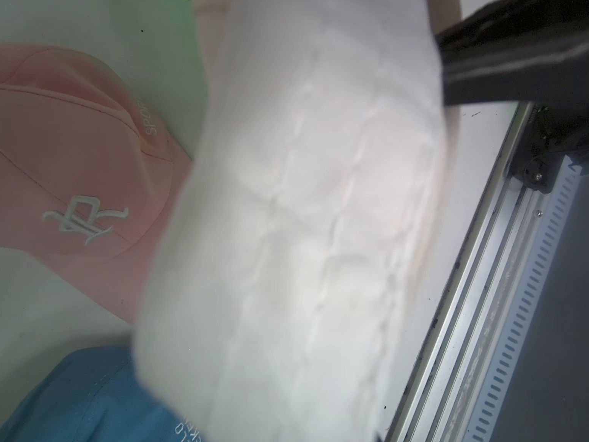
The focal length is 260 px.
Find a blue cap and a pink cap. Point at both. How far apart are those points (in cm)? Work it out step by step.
Blue cap: at (81, 403), depth ≈ 19.7 cm
Pink cap: at (62, 165), depth ≈ 18.8 cm
Difference across the image ≈ 17.0 cm
Depth difference = 19.7 − 18.8 = 0.9 cm
Straight-line distance = √(difference across the image² + depth difference²) = √(17.0² + 0.9²) = 17.0 cm
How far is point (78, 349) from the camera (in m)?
0.249
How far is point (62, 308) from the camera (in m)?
0.266
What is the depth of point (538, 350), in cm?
37.6
